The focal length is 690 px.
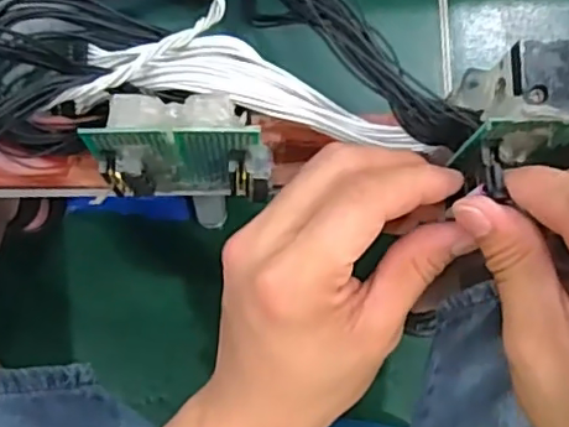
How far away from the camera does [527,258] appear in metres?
0.25

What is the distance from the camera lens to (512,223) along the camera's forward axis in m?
0.25

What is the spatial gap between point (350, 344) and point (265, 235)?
53mm

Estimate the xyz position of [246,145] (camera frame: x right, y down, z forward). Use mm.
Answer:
(-14, -24, 251)

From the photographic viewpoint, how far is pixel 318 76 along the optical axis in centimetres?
33.8

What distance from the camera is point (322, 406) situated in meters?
0.27

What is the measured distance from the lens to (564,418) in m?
0.23

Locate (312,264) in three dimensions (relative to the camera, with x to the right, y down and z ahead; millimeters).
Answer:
(9, 18, 238)

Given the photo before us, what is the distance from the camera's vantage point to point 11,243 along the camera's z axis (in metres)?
0.97

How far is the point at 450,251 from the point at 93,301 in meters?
0.89

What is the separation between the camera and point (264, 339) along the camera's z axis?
248 millimetres

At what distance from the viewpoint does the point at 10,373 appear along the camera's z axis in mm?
437

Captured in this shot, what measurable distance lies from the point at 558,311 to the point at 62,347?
0.93 m

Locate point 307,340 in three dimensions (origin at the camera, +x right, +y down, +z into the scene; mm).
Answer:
(8, 46, 247)

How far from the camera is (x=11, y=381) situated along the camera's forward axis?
43.3cm
